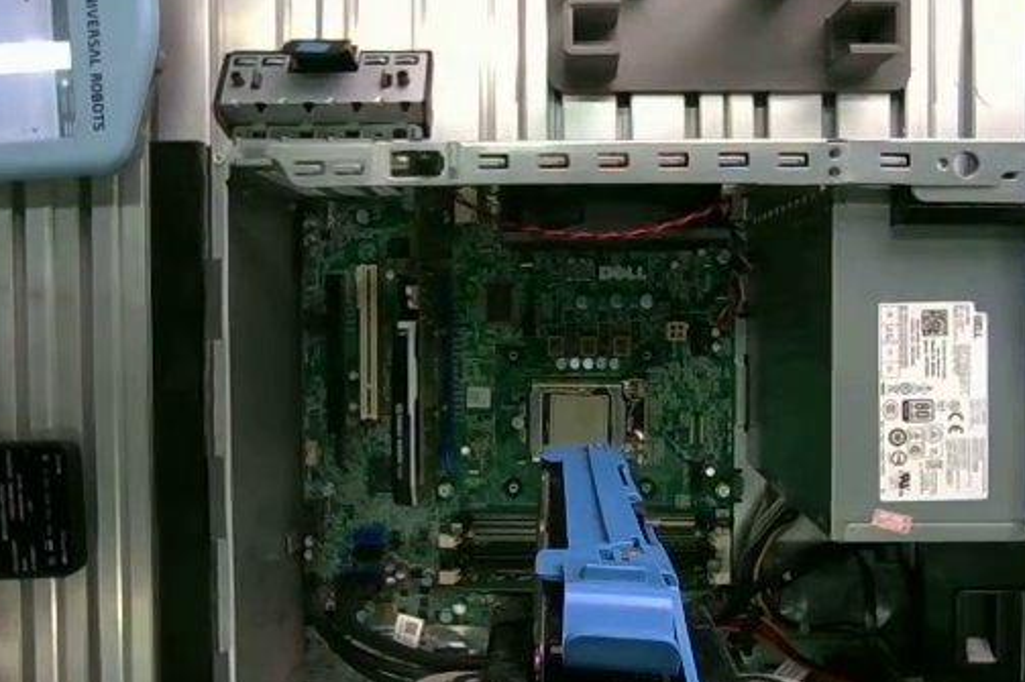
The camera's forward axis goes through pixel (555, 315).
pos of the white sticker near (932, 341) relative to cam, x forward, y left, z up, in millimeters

[310, -146, -10]

